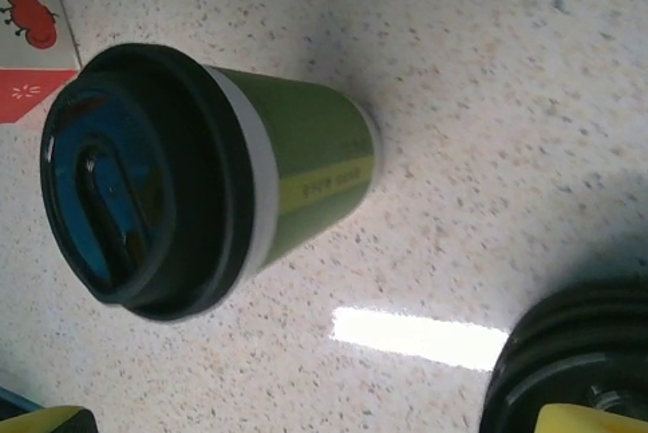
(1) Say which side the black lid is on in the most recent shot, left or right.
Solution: left
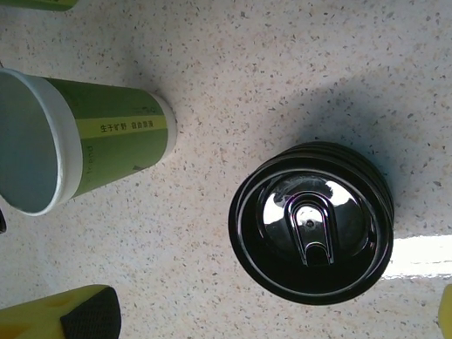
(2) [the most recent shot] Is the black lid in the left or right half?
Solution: right
